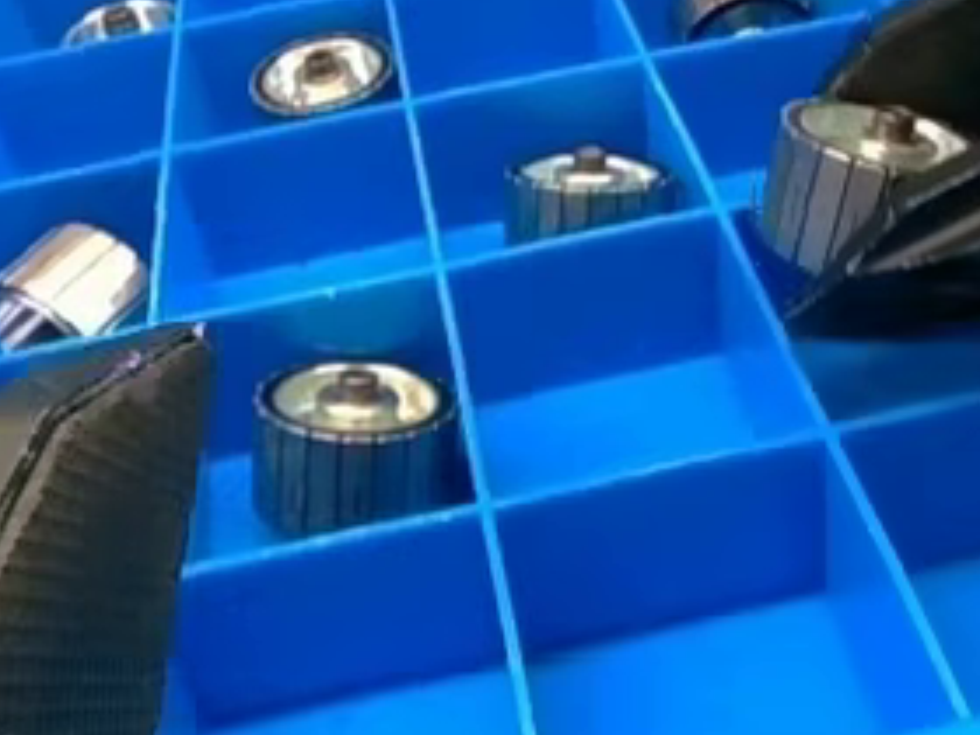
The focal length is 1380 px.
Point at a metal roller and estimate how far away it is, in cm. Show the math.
Position in the image: (358, 432)
Endpoints: (257, 449), (453, 449)
Span in the image = 453 - 257 = 196 px
Actual span: about 3.2 cm
Depth = focal length * actual span / span in the image = 1380 * 3.2 / 196 = 22.5 cm
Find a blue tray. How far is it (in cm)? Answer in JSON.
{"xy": [785, 670], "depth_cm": 21.0}
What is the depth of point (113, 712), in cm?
8.1
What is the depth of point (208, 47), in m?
0.32
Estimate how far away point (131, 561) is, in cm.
8.6
